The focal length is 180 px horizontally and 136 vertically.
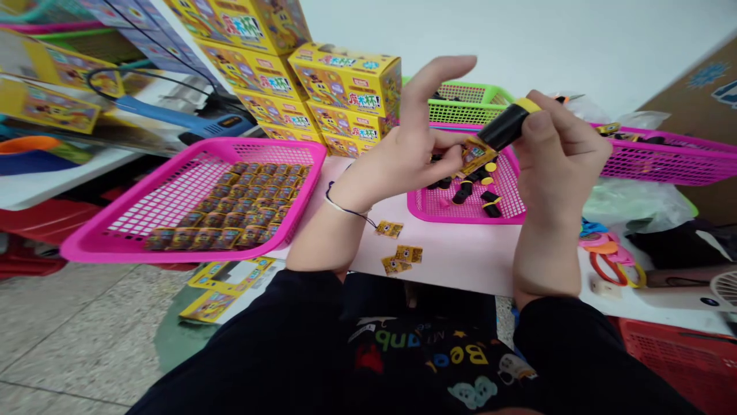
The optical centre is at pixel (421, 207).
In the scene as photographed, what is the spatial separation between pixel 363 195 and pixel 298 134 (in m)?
0.469

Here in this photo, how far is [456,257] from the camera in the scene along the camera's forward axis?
37.3 cm

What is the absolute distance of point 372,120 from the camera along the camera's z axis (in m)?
0.382

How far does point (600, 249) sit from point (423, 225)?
0.398 meters

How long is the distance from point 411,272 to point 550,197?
0.281 m

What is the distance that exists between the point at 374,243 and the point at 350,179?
0.248 metres

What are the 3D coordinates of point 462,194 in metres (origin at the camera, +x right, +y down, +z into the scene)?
(0.093, -0.040, 0.419)

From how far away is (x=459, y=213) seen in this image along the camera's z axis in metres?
0.439

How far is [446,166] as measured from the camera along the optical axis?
163 millimetres

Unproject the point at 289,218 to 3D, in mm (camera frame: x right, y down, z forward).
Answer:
(-217, 23, 299)

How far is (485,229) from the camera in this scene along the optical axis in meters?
0.425

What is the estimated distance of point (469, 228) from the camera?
425 millimetres

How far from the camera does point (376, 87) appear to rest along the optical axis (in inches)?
12.18

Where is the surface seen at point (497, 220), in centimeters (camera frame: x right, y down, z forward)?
(13.4, 3.0, 32.2)

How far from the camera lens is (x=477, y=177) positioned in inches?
19.19

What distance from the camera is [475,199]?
46.5 cm
